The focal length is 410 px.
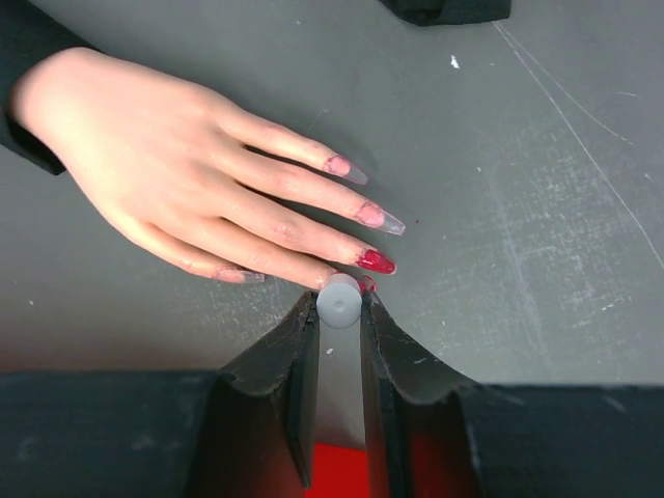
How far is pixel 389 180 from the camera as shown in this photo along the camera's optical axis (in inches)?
8.04

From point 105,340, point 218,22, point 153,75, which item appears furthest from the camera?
point 105,340

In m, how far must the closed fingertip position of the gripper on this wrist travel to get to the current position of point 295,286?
0.07

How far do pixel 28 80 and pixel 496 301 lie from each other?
0.24 m

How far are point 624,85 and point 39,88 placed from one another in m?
0.26

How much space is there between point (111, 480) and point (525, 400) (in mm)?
32

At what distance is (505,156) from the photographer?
195 millimetres

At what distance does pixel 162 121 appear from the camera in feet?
0.57

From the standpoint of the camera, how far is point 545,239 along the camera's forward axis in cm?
20.0

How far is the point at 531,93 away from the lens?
18.9cm

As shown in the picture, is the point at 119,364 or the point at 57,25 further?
the point at 119,364

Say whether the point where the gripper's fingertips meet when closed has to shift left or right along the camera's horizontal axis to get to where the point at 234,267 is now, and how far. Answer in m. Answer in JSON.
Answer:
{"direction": "left", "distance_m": 0.054}

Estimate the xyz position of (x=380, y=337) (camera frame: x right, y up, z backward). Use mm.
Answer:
(10, -21, -98)

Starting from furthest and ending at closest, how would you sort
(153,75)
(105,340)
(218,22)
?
1. (105,340)
2. (218,22)
3. (153,75)

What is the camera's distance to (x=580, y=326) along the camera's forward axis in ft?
0.67

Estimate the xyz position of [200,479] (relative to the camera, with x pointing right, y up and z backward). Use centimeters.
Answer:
(-1.0, -1.8, -3.1)

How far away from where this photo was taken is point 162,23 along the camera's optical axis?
204 millimetres

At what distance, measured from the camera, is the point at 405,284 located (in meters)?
0.21

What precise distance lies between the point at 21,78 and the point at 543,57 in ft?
0.76

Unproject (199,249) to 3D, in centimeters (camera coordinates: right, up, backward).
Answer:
(-6.9, 0.0, -20.4)

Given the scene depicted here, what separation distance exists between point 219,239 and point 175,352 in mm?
90

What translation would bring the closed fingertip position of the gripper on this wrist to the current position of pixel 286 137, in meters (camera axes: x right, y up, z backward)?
(-0.024, 0.070, -0.034)

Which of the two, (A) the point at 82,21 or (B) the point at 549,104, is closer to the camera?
(B) the point at 549,104

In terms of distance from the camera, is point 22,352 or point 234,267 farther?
point 22,352

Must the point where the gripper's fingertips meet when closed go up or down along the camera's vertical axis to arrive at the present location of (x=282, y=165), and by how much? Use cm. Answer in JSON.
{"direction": "up", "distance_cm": 5.8}

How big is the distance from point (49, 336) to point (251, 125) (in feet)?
0.62

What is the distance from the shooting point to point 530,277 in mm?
204
